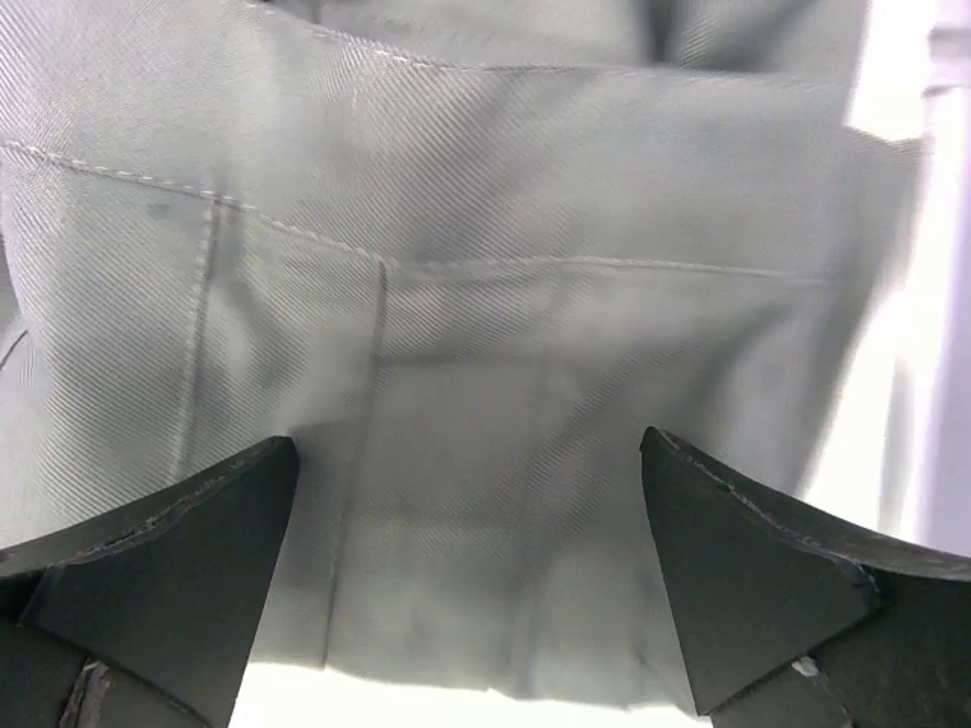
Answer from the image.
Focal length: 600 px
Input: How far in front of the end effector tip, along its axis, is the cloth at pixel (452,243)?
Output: 0.037 meters
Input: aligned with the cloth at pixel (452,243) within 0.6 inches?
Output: No
